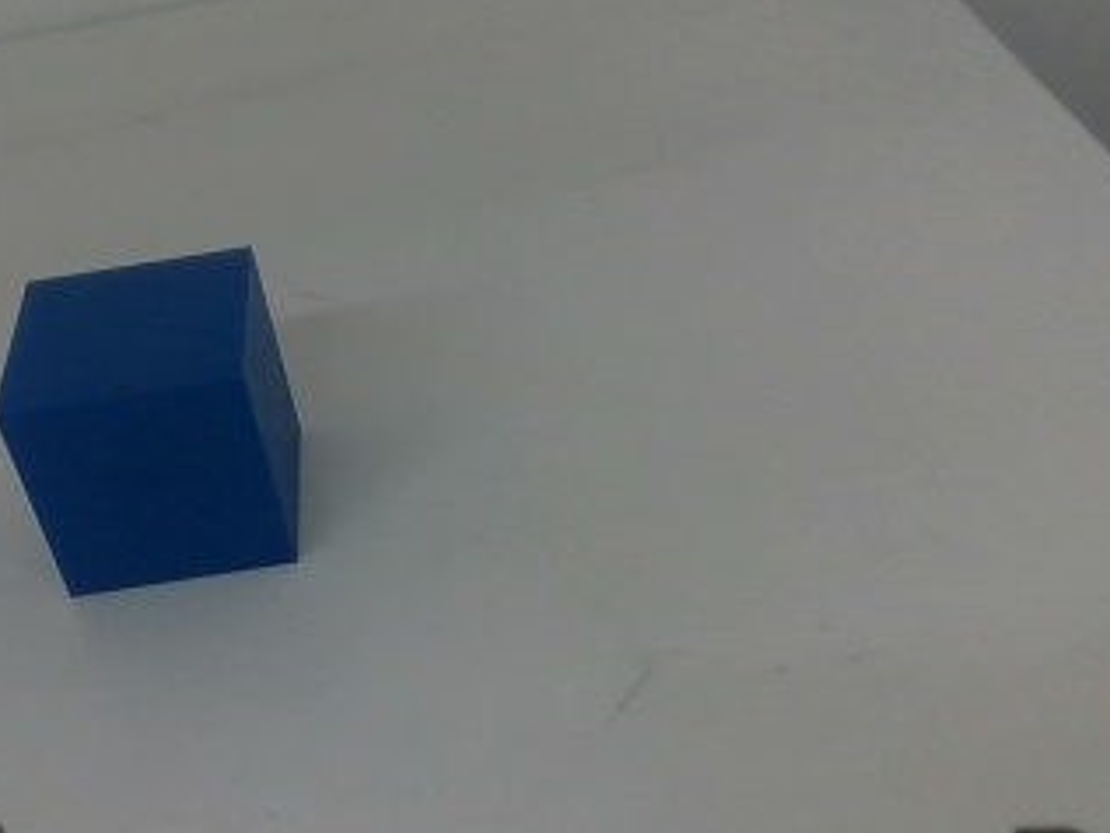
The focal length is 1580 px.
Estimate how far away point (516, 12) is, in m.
0.560
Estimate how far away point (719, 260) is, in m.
0.412
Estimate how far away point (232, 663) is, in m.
0.324
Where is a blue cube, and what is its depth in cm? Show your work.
Position in the image: (141, 411)
Opposite edges: (122, 270), (171, 578)
Size in the image = sqrt((171 - 122)^2 + (578 - 270)^2) = 312 px
Real size ≈ 6.7 cm
Depth = focal length * real size / size in the image = 1580 * 6.7 / 312 = 33.9 cm
